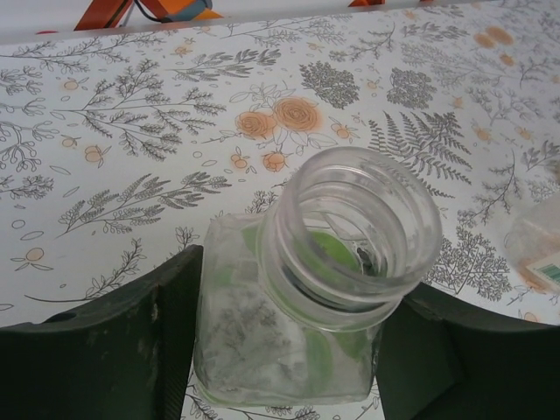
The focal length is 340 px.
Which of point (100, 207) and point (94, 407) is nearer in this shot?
point (94, 407)

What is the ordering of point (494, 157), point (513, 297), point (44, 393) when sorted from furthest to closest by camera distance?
point (494, 157) > point (513, 297) > point (44, 393)

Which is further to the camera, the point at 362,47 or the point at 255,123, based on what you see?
the point at 362,47

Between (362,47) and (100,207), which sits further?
(362,47)

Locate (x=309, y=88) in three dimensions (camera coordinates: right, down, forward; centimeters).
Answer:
(3.0, -11.3, 31.6)

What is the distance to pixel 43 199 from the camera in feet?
0.691

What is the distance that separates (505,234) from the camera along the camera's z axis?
282 mm

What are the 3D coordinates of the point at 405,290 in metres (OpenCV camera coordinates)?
(0.035, 0.022, 0.093)

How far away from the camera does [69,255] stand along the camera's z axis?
0.198 m

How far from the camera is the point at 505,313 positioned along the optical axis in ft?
0.801

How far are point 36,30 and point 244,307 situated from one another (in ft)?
1.090

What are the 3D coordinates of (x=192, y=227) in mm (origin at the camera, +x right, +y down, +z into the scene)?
(-55, 11, 224)

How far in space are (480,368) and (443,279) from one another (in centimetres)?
20.6

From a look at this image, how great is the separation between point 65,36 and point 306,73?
0.215 meters

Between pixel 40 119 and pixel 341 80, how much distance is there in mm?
256

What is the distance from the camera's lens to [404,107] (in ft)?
1.099

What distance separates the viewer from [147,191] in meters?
0.229

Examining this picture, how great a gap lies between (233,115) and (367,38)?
20.6cm

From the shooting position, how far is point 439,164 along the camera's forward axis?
0.306m

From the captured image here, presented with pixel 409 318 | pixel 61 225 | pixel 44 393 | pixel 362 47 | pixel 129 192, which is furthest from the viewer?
pixel 362 47

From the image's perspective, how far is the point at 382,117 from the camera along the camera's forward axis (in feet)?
1.050

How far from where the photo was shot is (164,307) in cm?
9.2

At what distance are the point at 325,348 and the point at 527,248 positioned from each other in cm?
26.3
